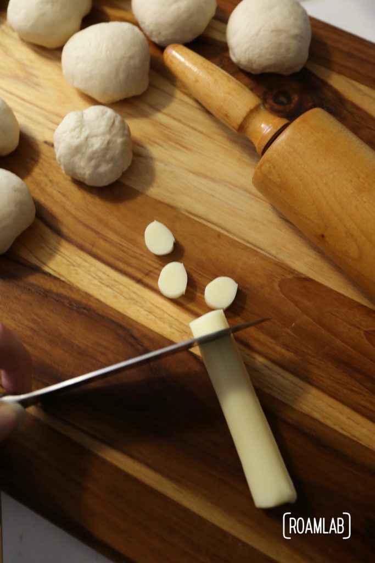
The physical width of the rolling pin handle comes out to 23 millimetres.
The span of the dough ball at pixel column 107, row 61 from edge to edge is 47 millimetres.
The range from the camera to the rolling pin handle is 442 millimetres.
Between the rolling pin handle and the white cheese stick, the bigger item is the white cheese stick.
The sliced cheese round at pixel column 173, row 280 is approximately 15 millimetres in width.
